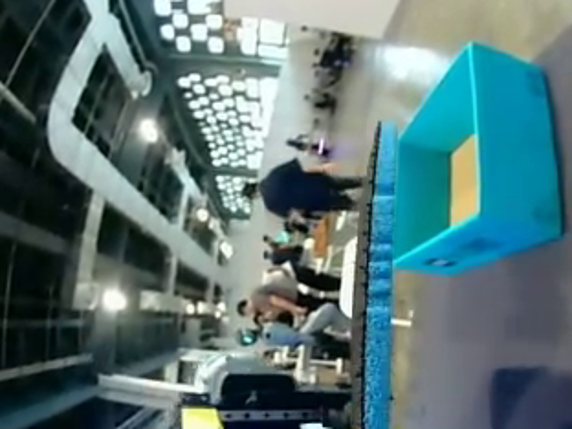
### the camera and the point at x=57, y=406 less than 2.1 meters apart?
no

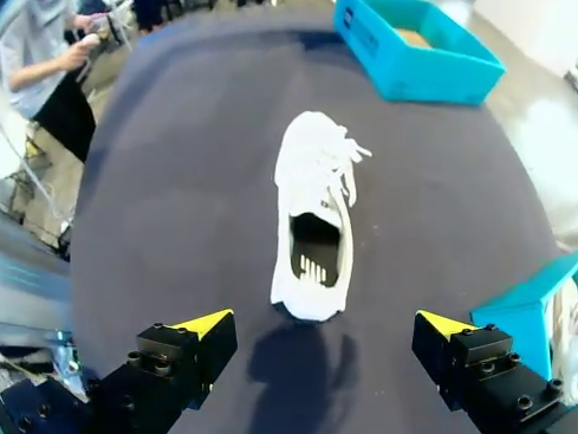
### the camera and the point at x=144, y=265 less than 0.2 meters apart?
no

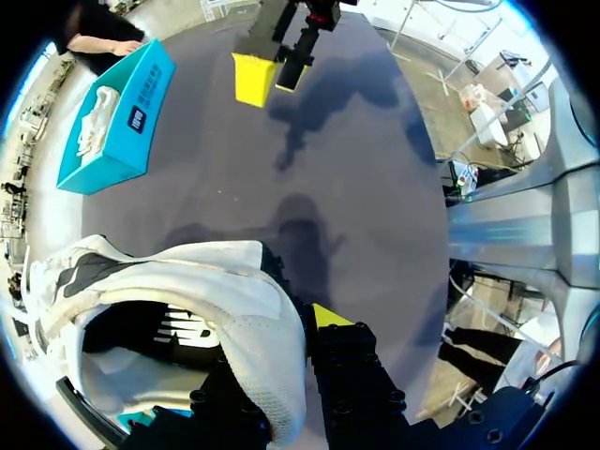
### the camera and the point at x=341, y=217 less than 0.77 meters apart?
yes

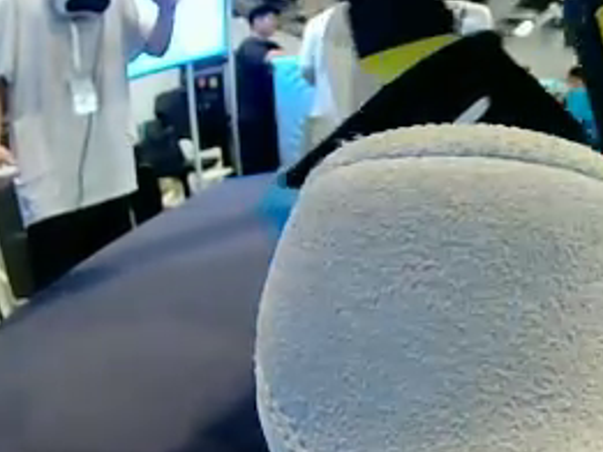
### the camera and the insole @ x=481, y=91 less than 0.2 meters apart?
yes

